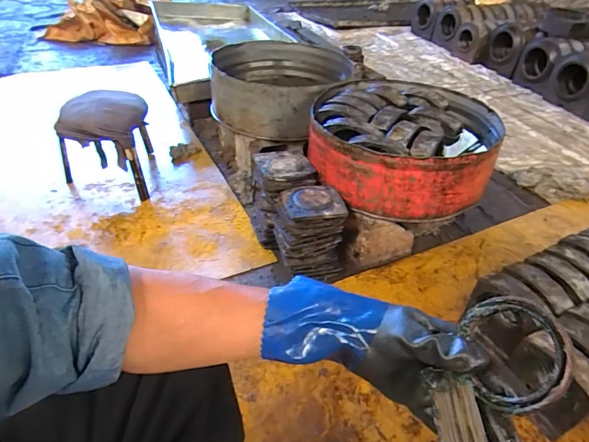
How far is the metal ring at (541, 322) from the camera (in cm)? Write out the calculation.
Endpoints: (514, 296), (514, 415)
Physical span ≈ 9.7 cm
Span in pixels = 415 - 296 = 119 px
Focal length ≈ 400 px
Depth = focal length · physical span / span in pixels = 400 · 9.7 / 119 = 32.6 cm
